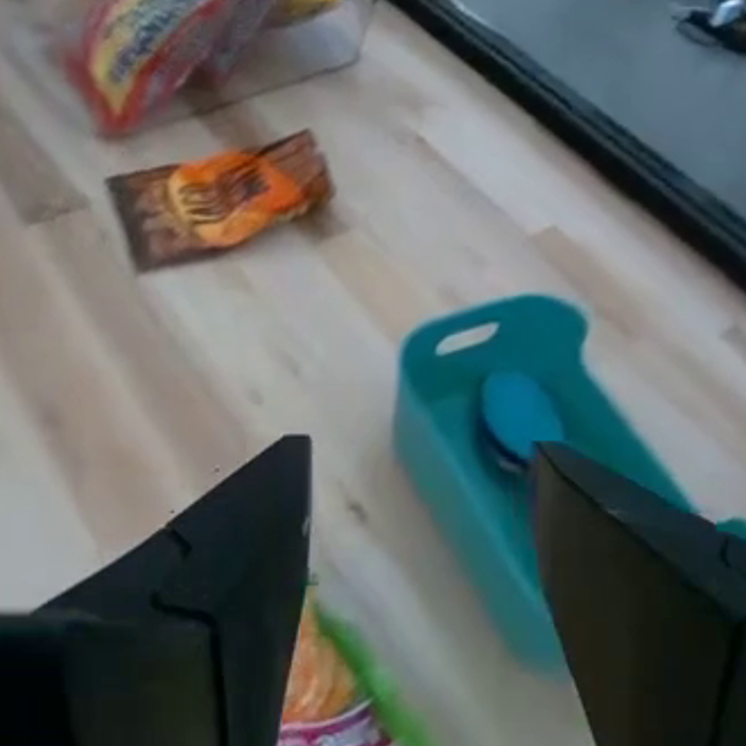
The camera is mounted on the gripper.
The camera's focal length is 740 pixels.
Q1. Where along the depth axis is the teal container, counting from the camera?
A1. 280 mm

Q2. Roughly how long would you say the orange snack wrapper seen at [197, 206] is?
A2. 119 mm

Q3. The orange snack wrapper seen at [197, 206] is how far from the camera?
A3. 427 mm

